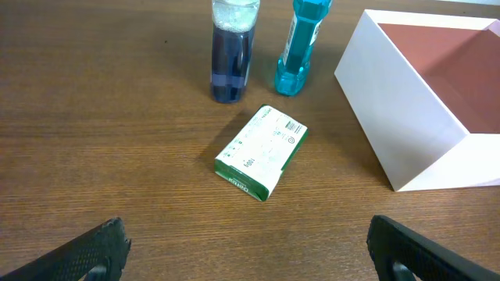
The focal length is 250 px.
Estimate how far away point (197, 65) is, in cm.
34.3
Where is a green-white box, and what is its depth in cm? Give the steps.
Pixel: (252, 161)
Edges: (237, 135), (286, 165)
Apparent size = √((286 − 237)² + (165 − 135)²) = 57 px
Actual size ≈ 5.4 cm
Depth = focal length × actual size / apparent size = 250 × 5.4 / 57 = 23.7 cm
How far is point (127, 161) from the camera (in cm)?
24.0
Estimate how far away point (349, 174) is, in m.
0.262
